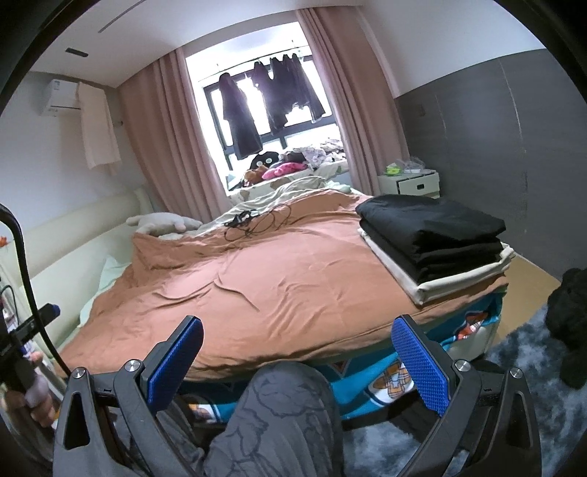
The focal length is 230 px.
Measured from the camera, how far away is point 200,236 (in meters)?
1.34

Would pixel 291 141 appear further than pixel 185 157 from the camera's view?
Yes

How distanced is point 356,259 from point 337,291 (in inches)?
5.72

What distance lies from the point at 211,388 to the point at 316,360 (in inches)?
12.51

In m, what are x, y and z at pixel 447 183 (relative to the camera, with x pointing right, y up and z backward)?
(1.238, 0.574, -1.485)

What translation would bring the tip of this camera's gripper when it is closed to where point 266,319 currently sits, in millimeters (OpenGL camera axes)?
(-69, -119, -385)

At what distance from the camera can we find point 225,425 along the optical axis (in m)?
0.49

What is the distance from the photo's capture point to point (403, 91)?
60.40 inches

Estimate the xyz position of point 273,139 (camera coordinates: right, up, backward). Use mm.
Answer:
(-286, 1477, -2668)

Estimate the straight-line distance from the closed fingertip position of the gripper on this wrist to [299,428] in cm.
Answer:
25.5

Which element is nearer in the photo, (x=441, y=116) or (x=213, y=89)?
(x=441, y=116)

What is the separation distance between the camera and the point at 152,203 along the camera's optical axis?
1967 mm

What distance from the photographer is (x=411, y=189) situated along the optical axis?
1589 millimetres

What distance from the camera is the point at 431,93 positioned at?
1.18 metres

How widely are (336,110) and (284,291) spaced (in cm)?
177.6

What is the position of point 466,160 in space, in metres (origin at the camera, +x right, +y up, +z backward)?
(1.206, 0.659, -1.167)

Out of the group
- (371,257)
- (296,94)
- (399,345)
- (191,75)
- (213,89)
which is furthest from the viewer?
(213,89)

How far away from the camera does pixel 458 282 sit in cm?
38.9

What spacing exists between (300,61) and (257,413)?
111.62 inches

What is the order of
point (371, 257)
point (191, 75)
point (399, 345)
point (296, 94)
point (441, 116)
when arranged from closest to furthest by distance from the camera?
point (399, 345), point (371, 257), point (441, 116), point (191, 75), point (296, 94)

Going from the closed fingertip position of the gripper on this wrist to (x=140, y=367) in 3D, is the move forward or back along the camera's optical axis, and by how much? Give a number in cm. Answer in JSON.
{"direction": "back", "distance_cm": 6.3}

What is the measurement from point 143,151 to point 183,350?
2.46 m

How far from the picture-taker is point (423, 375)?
0.245 feet

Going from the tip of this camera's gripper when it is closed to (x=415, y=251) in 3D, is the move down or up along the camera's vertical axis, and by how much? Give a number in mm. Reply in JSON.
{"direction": "up", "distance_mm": 40}

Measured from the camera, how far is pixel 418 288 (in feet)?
1.28

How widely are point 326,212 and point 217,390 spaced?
92.5cm

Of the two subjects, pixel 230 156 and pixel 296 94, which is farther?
pixel 230 156
